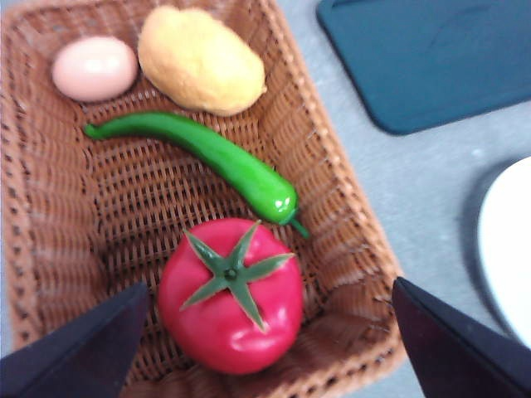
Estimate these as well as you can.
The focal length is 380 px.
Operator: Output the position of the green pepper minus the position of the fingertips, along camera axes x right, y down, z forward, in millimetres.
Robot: (-1, -31, 123)
